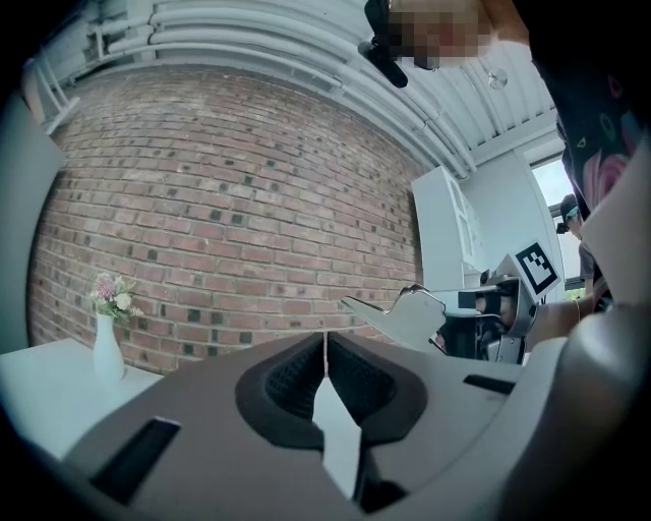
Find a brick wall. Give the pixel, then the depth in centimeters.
x=233, y=225, 52 centimeters
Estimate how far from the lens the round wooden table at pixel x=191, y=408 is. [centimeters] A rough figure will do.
This photo doesn't show any round wooden table.
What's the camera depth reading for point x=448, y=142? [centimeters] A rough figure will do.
Looks like 122 centimeters.
